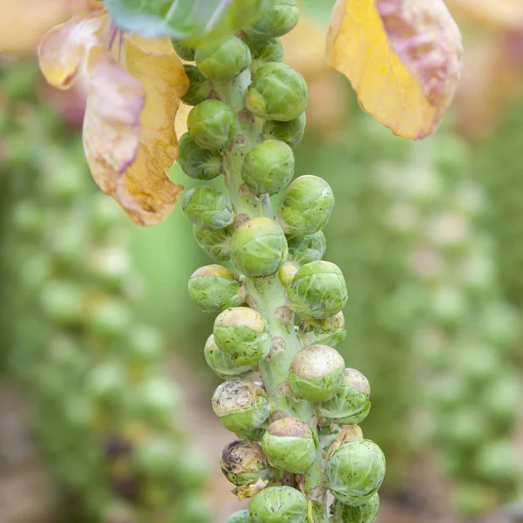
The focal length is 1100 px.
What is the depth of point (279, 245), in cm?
55.0
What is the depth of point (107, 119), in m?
0.53
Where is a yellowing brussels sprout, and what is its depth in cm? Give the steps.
Pixel: (356, 472)
Edge pixels: (342, 502), (370, 440)
Size in pixels = √((370 - 342)² + (502 - 440)²) = 68 px
Physical size ≈ 3.4 cm
Depth = focal length · physical size / size in pixels = 1100 · 3.4 / 68 = 55.0 cm
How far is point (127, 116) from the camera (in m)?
0.53
